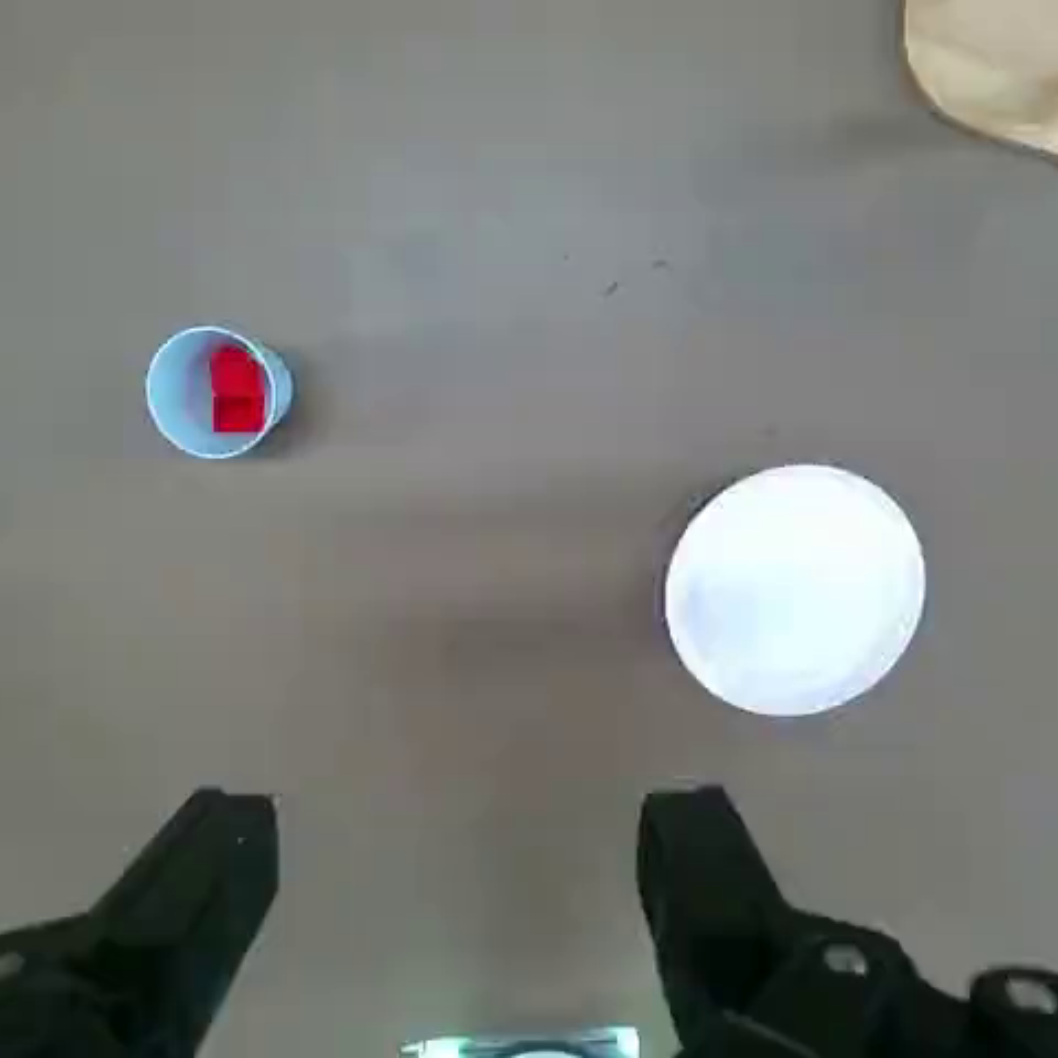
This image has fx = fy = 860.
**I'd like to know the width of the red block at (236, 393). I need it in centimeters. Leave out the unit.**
3.6

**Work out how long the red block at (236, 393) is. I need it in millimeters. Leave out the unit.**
57

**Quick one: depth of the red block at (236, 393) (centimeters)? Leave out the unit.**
55.6

